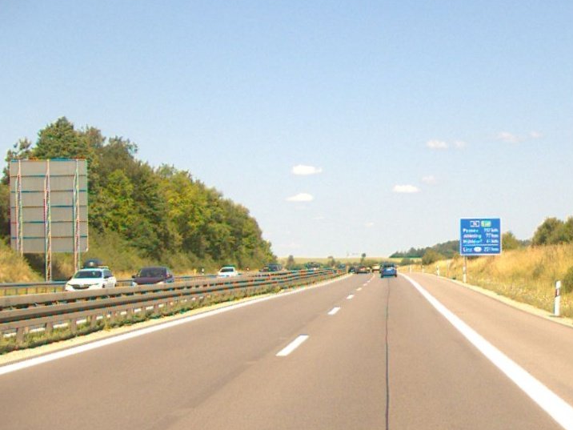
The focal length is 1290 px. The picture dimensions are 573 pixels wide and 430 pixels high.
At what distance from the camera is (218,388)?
51.9 feet

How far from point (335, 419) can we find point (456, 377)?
4.88 metres

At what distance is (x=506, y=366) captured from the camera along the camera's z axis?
62.3 feet

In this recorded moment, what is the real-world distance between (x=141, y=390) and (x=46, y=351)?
7.75 metres

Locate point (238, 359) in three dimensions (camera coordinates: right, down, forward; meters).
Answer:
(-0.75, 2.18, 20.49)

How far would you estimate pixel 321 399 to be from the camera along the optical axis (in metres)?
14.6

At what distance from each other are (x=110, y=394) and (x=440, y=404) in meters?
3.94

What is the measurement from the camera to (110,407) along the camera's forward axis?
45.3 feet

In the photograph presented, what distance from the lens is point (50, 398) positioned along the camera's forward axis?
1470 centimetres

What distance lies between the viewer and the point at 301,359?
2028 centimetres

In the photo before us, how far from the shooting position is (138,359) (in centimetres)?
2008

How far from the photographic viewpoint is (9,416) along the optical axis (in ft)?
42.9

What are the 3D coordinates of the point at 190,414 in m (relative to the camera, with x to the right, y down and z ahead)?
(-0.95, 1.91, 13.10)

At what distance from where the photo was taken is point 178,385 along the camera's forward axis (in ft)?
53.3

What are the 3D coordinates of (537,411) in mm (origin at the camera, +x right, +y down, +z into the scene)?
(2604, 1954, 13217)
